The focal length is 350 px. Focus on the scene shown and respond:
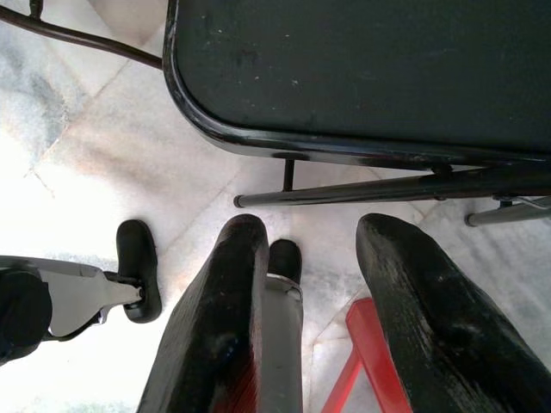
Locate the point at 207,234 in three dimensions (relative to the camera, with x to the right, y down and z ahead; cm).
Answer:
(-13.1, 5.9, 66.3)

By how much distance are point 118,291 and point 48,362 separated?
309 millimetres

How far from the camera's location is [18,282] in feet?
1.058

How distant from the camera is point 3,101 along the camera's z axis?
0.694 m

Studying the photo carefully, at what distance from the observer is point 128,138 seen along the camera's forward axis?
0.674 metres

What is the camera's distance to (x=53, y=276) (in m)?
0.383

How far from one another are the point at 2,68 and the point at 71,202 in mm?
310

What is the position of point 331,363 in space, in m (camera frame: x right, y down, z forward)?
(0.100, 0.297, 0.646)

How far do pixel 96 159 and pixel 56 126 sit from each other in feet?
0.357

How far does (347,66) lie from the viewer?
0.239m

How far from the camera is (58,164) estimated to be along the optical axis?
68.1cm

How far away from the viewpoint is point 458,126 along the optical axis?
236 mm

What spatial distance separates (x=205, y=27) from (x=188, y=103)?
0.056 metres

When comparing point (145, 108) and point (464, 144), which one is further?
point (145, 108)

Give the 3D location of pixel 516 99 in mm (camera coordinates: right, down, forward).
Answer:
(161, -70, 234)

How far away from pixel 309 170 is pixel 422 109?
1.400 feet

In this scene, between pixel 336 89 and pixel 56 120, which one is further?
pixel 56 120

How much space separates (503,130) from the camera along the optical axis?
9.22 inches

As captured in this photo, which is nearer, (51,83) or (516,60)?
(516,60)

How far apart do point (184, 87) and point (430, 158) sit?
0.586ft

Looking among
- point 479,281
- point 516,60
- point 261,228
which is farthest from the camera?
point 479,281

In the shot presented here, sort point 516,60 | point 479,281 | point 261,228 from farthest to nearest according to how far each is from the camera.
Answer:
point 479,281, point 516,60, point 261,228

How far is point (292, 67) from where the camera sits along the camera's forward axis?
24.1 centimetres
